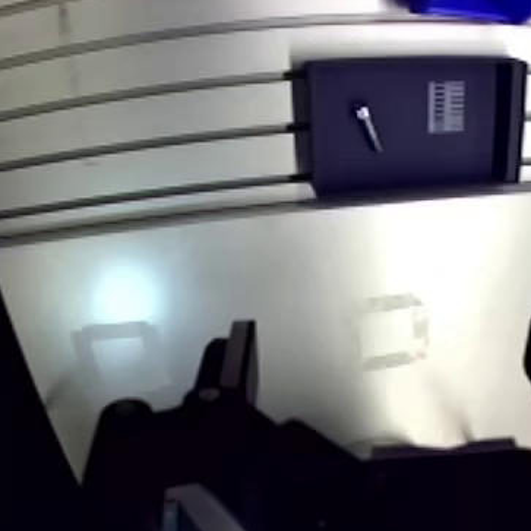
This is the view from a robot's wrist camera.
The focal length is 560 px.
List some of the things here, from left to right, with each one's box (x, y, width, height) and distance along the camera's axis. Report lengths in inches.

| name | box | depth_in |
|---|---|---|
| black tray | [300, 57, 227, 140] | 20.4 |
| silver bolt | [354, 104, 29, 48] | 19.5 |

